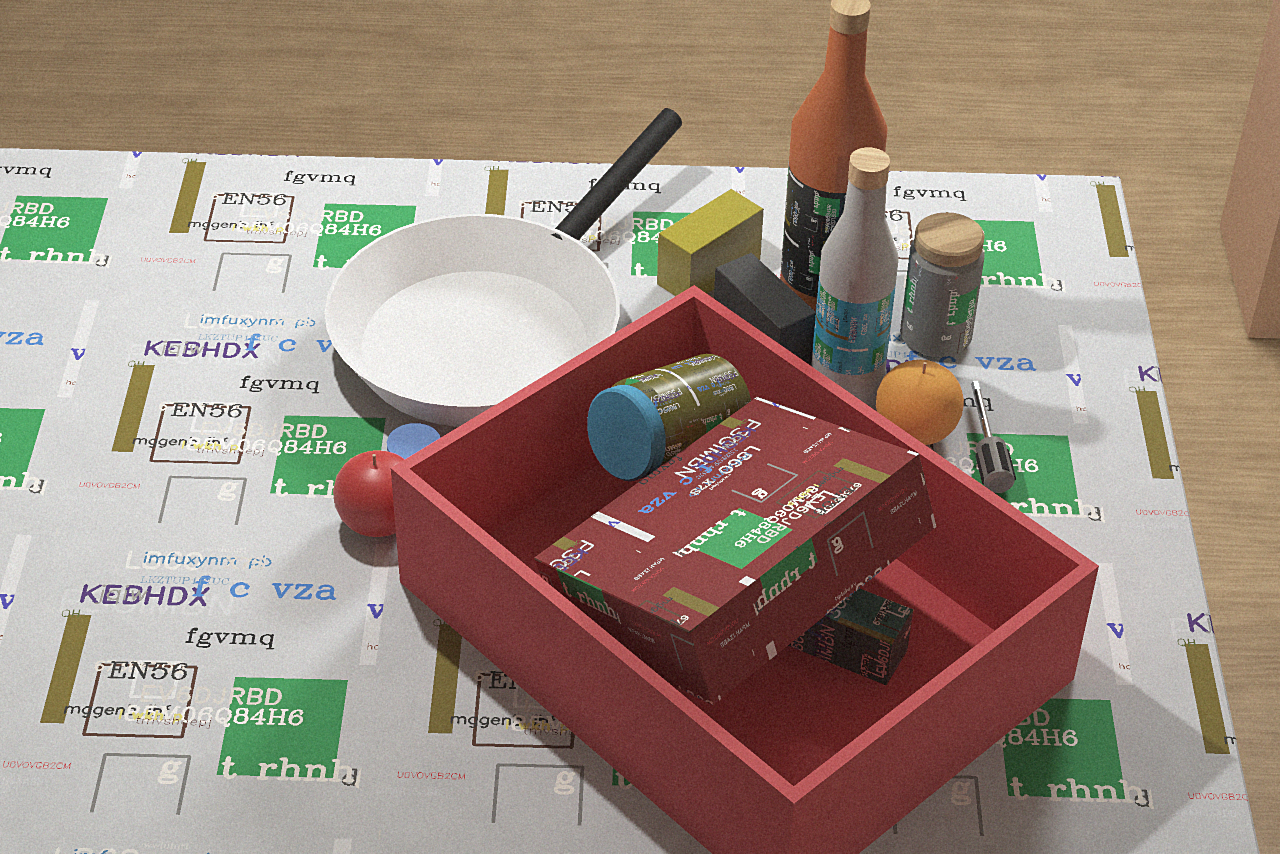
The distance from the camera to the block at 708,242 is 2.0 meters.
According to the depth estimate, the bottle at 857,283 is 1.8 meters from the camera.
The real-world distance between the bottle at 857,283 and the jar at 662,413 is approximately 0.2 meters.
